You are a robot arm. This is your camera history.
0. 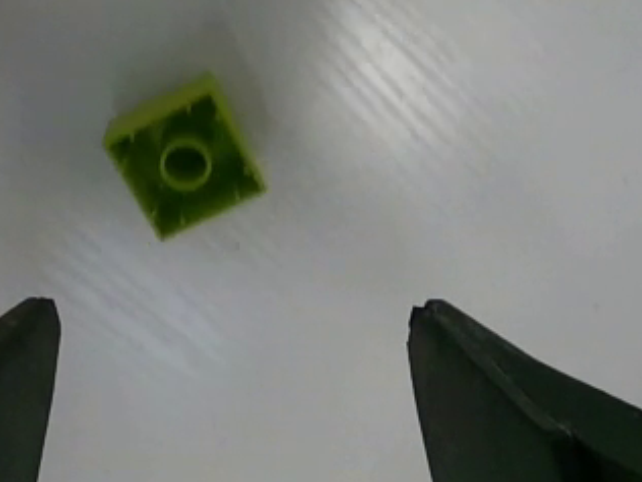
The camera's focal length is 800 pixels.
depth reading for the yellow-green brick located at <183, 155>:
0.21 metres
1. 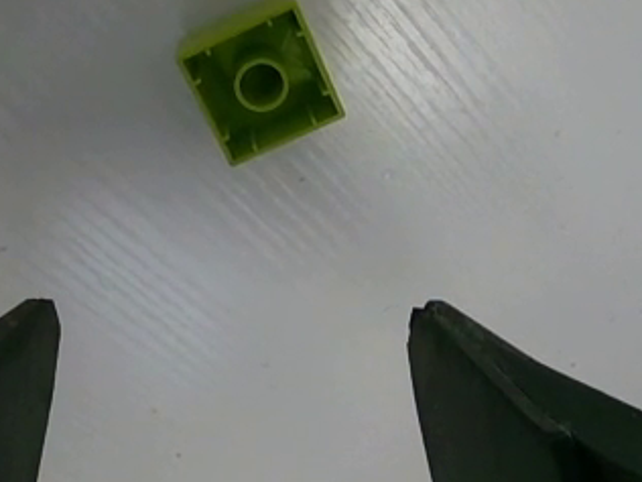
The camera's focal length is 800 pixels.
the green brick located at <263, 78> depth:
0.20 metres
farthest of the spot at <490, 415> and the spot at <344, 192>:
the spot at <344, 192>
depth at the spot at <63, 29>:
0.20 metres
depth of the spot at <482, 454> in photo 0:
0.11 metres
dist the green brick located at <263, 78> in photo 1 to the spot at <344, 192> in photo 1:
0.05 metres
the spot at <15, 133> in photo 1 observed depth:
0.21 metres
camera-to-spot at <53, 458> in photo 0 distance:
0.26 metres
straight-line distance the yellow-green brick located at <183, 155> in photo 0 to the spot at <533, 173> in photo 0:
0.10 metres
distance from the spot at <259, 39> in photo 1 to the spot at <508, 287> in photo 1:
0.11 metres
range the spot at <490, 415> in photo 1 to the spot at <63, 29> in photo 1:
0.15 metres
